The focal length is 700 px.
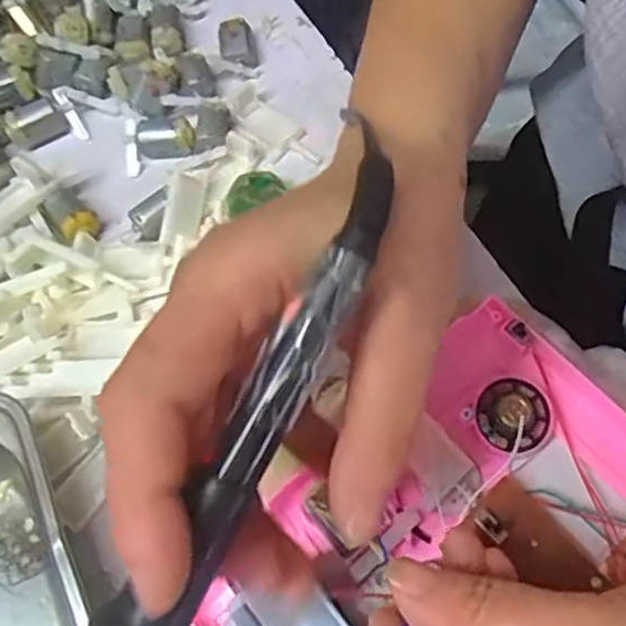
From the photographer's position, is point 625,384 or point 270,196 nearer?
point 625,384

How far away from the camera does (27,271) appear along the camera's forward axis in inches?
13.49

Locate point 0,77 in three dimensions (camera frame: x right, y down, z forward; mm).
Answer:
(-165, -126, 384)

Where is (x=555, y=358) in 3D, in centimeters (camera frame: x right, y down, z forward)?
(9.7, 1.8, 27.6)

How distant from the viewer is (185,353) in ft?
0.534

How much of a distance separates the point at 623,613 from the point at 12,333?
26.8 cm

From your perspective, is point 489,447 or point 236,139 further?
point 236,139

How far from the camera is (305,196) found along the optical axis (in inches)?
7.64

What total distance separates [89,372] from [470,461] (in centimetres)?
16.8

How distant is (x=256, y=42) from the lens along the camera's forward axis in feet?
1.336

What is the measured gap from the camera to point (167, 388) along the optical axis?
0.160 metres

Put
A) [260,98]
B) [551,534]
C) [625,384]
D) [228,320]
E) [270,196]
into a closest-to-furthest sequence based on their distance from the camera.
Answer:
[228,320], [551,534], [625,384], [270,196], [260,98]

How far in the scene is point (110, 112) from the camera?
397mm

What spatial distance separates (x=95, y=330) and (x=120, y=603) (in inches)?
7.22

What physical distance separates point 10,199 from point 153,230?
69 mm

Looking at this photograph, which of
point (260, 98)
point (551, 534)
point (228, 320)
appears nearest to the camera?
point (228, 320)

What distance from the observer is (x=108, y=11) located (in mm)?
402

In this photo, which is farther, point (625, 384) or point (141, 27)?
point (141, 27)

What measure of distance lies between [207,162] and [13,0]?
14.2 cm

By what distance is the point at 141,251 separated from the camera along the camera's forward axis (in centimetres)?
35.5

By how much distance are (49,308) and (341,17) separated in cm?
78.1

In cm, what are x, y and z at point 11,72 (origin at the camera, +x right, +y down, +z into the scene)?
(-16.1, -13.0, 38.5)

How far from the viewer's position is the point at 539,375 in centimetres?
27.4
